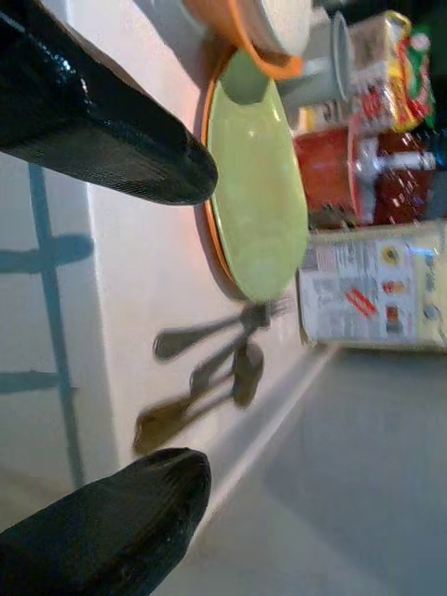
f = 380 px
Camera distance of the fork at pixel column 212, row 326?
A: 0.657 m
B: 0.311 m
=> B
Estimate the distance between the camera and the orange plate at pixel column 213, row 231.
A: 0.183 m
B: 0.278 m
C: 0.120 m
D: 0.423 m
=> B
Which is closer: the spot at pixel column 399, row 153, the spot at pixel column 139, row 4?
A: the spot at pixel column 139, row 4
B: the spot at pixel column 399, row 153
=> A
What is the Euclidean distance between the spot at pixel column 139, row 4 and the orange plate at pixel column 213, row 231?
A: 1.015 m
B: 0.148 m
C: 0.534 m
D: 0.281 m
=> B
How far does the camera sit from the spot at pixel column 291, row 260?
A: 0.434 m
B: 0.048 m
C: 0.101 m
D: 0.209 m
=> A
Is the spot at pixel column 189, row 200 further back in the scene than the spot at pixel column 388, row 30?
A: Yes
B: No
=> B
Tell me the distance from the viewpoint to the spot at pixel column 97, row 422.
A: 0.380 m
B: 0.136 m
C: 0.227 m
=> C
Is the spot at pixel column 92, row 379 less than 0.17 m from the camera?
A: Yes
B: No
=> B
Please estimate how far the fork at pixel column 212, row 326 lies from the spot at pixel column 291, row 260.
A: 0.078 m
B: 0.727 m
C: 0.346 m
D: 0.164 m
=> D
